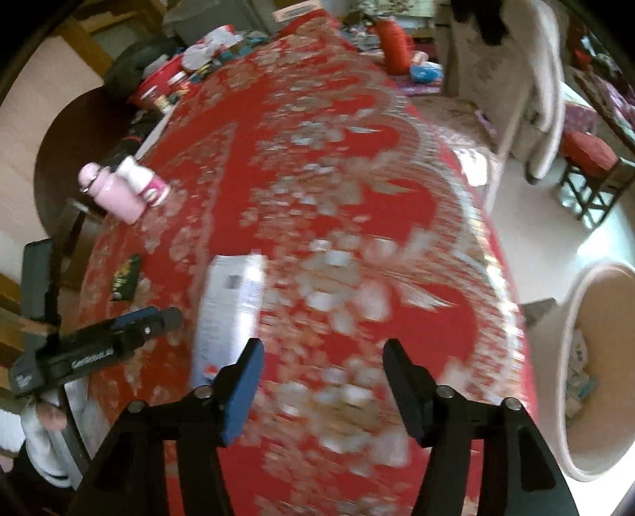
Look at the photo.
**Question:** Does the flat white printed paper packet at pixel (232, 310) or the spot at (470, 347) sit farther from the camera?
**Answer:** flat white printed paper packet at pixel (232, 310)

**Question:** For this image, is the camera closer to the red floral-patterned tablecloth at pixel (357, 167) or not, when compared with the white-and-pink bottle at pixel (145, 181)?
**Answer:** yes

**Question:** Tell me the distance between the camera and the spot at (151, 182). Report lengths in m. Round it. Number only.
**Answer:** 0.32

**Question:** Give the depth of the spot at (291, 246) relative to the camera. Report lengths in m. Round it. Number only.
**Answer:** 0.21

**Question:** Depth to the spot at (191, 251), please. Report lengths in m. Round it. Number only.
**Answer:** 0.26

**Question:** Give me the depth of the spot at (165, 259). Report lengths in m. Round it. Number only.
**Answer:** 0.28

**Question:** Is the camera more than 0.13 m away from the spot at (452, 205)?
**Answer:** yes

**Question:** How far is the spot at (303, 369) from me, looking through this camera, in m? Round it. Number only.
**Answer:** 0.17

